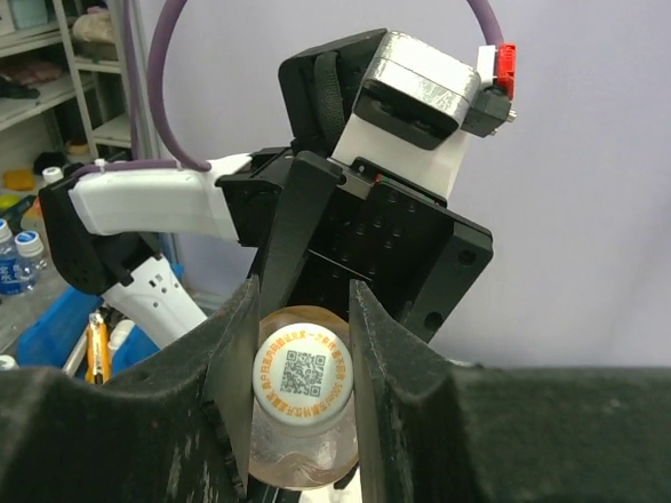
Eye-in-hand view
Question: Estimate from the photo: is the bottle at (304, 423) more than 2 cm from the gripper's fingertips in a straight line?
Answer: yes

Question: For the white cap at (302, 370) to reach the location of the bottle at (304, 423), what distances along the camera's left/right, up/down and forward/back are needed?
Answer: right 0.1 cm; down 1.2 cm; back 0.6 cm

